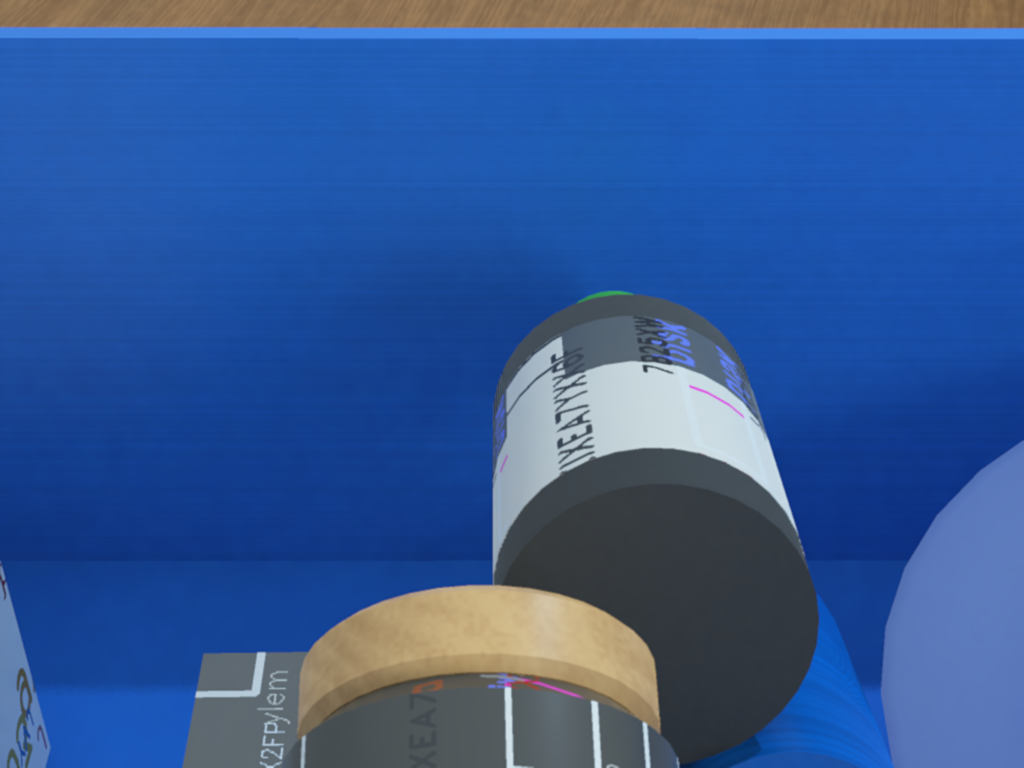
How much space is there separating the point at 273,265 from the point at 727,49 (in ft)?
0.433

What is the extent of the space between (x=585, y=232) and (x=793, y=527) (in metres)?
0.162

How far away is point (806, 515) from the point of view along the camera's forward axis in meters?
0.557

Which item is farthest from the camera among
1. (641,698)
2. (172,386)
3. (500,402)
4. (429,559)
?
(429,559)

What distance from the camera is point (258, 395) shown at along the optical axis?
0.532 metres

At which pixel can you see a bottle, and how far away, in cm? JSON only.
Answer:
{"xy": [656, 508], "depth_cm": 34.1}

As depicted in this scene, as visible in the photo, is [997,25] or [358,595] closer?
[358,595]

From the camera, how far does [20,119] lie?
483 mm

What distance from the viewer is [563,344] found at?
410 millimetres

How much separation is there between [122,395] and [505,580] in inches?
8.51

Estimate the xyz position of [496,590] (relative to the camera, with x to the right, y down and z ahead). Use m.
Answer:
(-0.002, 0.032, 0.293)

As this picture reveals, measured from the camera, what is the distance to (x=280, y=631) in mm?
541

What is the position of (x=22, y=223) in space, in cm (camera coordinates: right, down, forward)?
(-12.8, -4.2, 50.0)

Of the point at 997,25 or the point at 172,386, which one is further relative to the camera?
the point at 997,25

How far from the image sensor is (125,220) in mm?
500

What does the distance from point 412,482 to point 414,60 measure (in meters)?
0.132

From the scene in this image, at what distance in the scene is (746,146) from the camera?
0.489m

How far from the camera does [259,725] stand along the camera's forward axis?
40.6 cm
